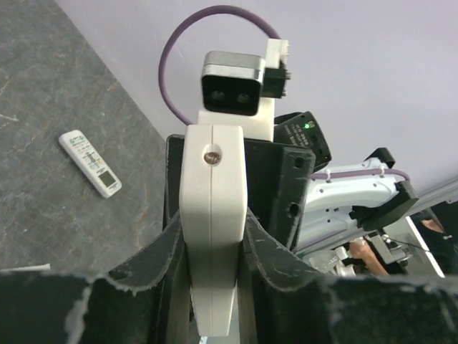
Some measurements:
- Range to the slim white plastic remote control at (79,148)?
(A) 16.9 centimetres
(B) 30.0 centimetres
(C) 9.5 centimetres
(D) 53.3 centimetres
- (D) 53.3 centimetres
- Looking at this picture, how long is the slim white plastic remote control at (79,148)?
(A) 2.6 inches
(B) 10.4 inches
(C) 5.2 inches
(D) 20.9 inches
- (C) 5.2 inches
